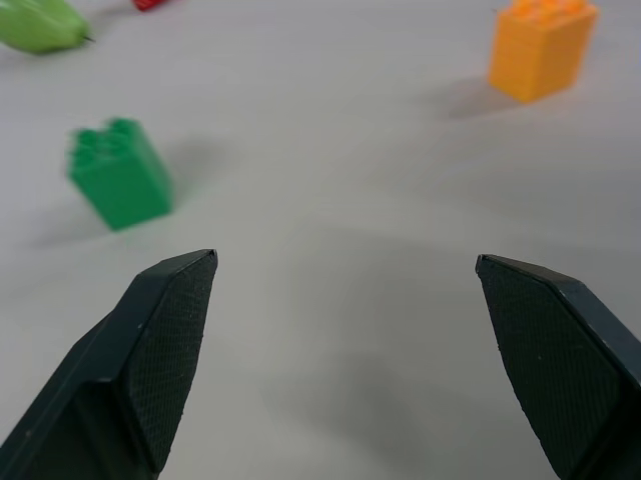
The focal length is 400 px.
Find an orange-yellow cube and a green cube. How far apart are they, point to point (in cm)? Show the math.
Orange-yellow cube: at (541, 45), depth ≈ 20.7 cm
Green cube: at (118, 173), depth ≈ 19.2 cm
Gap in the image plane ≈ 22.8 cm
Depth gap = 20.7 - 19.2 = 1.5 cm
Straight-line distance = sqrt(gap in the image plane^2 + depth gap^2) = sqrt(22.8^2 + 1.5^2) = 22.8 cm
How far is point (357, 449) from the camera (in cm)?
11.4
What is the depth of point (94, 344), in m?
0.061
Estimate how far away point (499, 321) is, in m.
0.091
